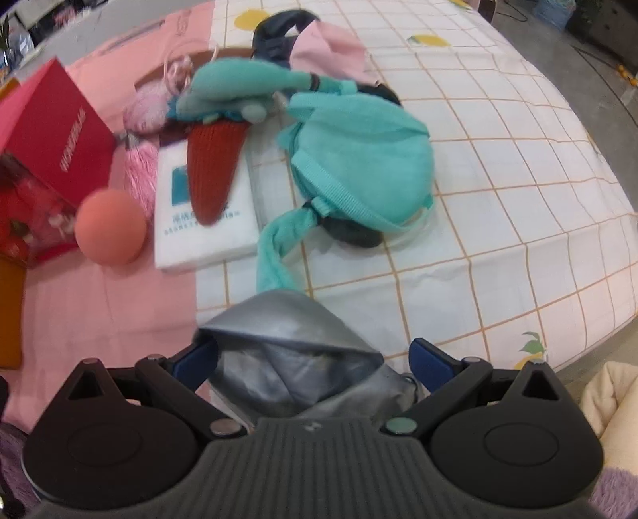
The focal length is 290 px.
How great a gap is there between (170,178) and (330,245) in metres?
0.12

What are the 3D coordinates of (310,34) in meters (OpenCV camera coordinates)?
(-0.003, -0.184, 0.182)

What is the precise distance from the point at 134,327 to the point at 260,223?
0.11m

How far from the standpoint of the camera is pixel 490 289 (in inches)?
6.45

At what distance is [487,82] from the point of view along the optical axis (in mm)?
218

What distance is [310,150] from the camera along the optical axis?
157 mm

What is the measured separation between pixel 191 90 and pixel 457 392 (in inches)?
9.06

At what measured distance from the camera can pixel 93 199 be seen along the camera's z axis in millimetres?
146

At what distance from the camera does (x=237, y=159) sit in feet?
0.59

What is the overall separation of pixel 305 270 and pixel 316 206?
40mm

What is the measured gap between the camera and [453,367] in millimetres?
90

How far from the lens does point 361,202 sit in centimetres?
15.2

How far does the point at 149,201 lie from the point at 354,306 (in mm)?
158

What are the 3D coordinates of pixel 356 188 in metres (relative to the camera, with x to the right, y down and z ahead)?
(0.023, -0.043, 0.155)

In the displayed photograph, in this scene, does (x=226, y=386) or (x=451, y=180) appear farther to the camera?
(x=451, y=180)

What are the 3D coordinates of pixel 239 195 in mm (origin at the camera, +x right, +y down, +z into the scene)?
(-45, -45, 176)

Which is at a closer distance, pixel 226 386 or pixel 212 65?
pixel 226 386

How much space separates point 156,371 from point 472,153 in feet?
0.78

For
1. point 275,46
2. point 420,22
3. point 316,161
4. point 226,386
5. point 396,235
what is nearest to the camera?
point 226,386

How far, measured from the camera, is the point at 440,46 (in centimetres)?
23.7

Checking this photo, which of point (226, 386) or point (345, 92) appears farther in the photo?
point (345, 92)

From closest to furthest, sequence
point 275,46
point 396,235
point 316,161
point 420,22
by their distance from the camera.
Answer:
point 316,161 < point 396,235 < point 275,46 < point 420,22

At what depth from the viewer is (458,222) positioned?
0.18 m
